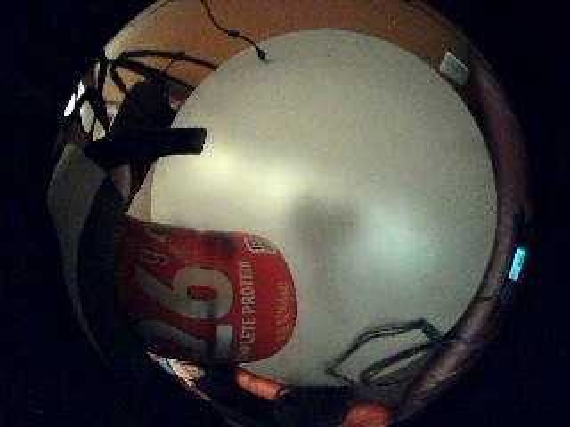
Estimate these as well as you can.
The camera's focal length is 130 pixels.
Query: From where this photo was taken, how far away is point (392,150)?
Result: The depth is 13.6 cm.
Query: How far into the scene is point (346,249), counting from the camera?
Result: 15.2 cm or so.
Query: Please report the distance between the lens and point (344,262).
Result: About 15.1 cm.
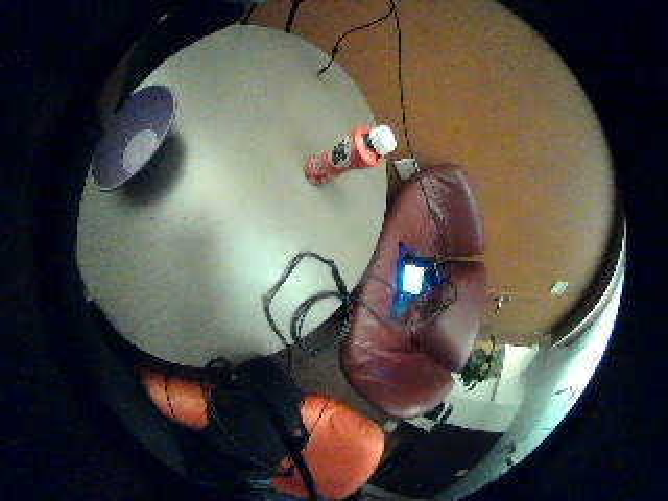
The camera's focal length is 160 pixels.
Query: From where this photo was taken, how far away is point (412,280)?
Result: The depth is 53.4 cm.
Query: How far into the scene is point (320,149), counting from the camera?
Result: 35.2 cm or so.
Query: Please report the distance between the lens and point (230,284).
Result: About 22.6 cm.
